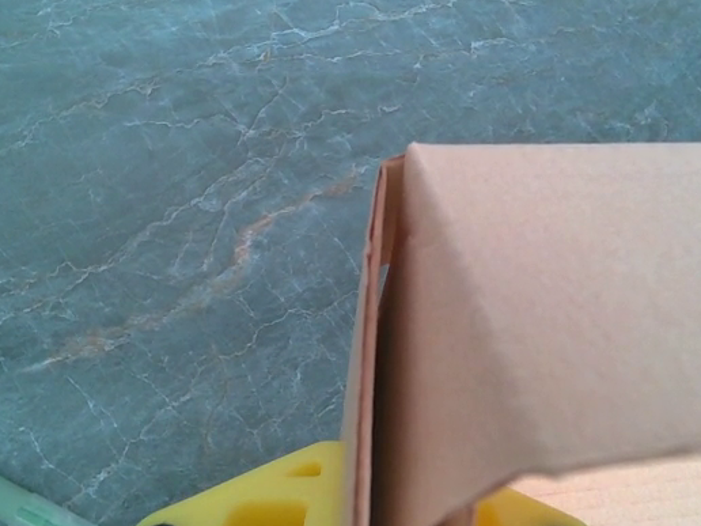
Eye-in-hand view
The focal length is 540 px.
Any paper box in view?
Yes.
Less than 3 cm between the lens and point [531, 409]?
No.
